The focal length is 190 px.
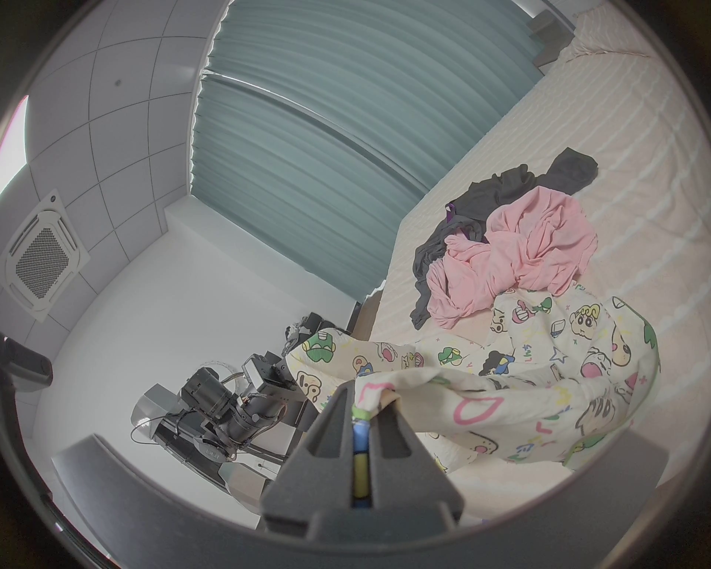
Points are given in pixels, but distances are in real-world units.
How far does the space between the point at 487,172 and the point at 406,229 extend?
61.9 centimetres

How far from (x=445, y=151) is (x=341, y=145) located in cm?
80.2

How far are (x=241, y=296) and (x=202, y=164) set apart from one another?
1.704 metres

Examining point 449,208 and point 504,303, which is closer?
point 504,303

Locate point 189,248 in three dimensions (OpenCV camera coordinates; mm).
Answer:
(-2214, -485, 2030)

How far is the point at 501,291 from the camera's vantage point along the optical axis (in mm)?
299

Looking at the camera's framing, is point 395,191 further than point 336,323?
No

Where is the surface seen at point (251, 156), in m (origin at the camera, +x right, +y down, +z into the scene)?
(-1.012, -1.257, 1.513)

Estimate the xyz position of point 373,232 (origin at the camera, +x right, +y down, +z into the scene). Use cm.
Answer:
(17.6, -51.4, 182.9)

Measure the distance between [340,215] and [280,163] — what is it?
0.760 meters

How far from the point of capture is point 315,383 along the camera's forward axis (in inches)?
8.49

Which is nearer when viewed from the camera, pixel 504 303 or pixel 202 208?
pixel 504 303

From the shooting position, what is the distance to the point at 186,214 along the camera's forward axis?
6.077 feet

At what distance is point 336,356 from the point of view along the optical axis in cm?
25.2

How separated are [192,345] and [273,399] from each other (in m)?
2.211

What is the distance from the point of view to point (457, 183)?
2.691 ft

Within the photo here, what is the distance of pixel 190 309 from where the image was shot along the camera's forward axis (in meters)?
1.769

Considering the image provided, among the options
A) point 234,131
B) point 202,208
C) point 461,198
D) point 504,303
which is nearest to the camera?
point 504,303

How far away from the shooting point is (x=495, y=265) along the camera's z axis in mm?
312

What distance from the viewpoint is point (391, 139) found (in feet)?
3.914

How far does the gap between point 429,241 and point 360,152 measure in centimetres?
115.1

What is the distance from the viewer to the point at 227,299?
80.67 inches

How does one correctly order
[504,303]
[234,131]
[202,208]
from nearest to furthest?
[504,303] → [234,131] → [202,208]
